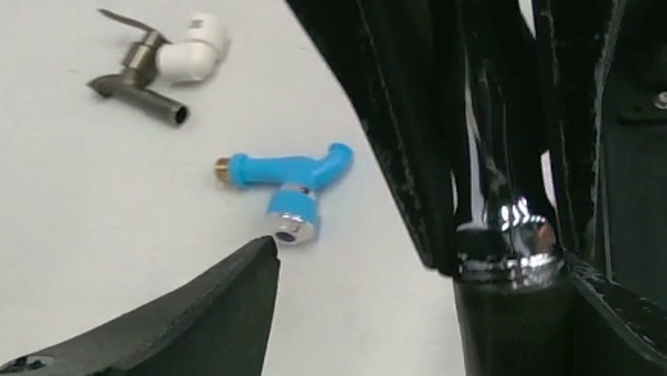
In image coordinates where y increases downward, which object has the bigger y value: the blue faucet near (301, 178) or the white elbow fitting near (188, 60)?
the blue faucet
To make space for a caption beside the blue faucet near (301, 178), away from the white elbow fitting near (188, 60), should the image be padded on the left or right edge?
right
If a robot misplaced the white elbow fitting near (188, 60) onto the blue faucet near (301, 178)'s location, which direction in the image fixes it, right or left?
left
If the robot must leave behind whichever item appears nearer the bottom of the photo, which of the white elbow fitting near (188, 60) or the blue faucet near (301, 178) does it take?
the white elbow fitting
